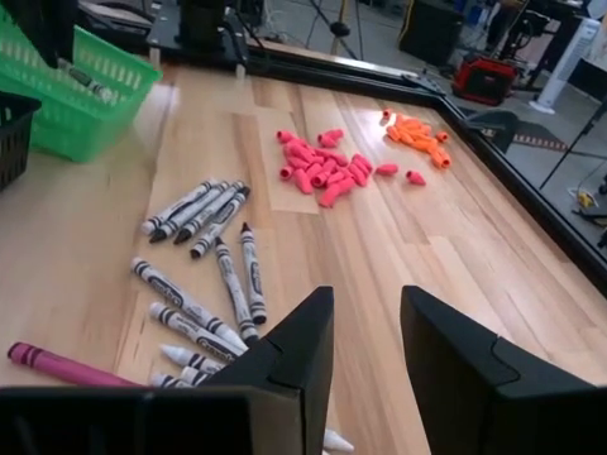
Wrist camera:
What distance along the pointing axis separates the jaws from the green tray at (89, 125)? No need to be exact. 0.21 m ahead.
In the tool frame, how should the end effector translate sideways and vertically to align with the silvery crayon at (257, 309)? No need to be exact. It's 0.06 m left and 0.08 m down in the gripper's frame.
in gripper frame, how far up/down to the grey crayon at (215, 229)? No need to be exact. The TCP, moving up or down in the gripper frame to center on the grey crayon at (215, 229), needs to go 0.05 m down.
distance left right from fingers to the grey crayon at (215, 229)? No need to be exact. Around 0.09 m left.
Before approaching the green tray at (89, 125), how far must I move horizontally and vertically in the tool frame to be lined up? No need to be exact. To line the gripper up with the green tray at (89, 125) in its own frame, it should move 0.19 m left and 0.02 m up.
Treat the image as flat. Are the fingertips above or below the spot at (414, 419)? The fingertips appear above the spot at (414, 419) in the image.
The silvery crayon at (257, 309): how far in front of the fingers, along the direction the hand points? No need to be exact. Looks like 0.12 m.
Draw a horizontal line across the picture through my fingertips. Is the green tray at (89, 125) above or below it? The green tray at (89, 125) appears above the fingertips in the picture.
